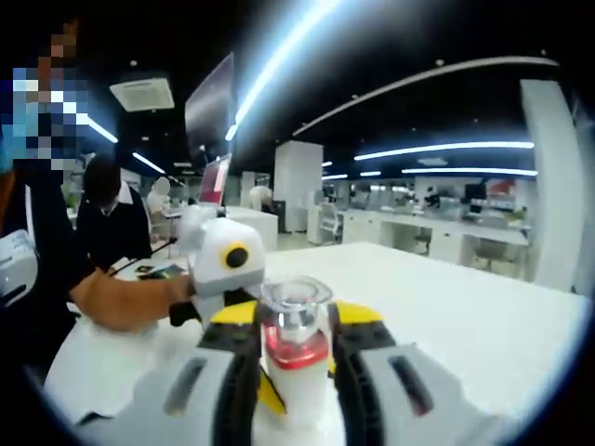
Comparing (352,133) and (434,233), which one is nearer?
(434,233)

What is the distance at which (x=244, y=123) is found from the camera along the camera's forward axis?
4017 millimetres

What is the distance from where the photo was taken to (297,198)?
5315 millimetres

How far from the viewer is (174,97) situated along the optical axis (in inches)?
89.07

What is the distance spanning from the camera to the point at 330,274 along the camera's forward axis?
0.601 m

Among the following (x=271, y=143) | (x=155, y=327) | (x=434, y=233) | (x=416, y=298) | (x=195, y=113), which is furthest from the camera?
(x=271, y=143)

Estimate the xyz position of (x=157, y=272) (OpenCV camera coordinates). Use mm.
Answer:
(-450, 171, 497)

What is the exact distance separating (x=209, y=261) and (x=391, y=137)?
508.3cm

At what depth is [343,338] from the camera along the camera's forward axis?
75mm

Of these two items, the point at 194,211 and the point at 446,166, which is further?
the point at 446,166

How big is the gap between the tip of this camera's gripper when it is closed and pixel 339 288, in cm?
40.9

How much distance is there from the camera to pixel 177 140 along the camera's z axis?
4326 mm

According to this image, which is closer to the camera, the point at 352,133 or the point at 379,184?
the point at 352,133

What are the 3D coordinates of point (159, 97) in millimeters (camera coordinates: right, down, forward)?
(-2052, -1838, 1927)

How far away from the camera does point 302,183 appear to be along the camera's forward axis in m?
5.360

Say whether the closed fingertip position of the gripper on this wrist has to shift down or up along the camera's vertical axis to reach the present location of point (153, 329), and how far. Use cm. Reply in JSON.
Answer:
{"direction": "down", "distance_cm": 14.9}

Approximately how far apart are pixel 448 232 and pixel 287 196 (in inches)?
163.06

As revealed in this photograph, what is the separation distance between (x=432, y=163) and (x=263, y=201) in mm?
5296

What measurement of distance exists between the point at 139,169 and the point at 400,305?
7032 mm

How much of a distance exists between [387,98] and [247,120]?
9.650 ft

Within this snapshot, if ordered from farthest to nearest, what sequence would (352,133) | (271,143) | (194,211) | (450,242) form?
(271,143) → (352,133) → (450,242) → (194,211)

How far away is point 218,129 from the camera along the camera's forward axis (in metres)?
0.761

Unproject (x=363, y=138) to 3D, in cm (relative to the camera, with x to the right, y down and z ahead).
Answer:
(175.1, -214.7, 464.3)

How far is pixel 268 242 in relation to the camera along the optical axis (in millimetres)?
2308

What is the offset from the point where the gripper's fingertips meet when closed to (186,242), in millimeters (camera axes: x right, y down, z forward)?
(-121, -33, 44)

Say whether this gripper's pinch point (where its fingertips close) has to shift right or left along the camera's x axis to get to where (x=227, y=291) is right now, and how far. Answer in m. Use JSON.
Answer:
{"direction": "left", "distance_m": 0.086}

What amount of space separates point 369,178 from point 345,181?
2.586 feet
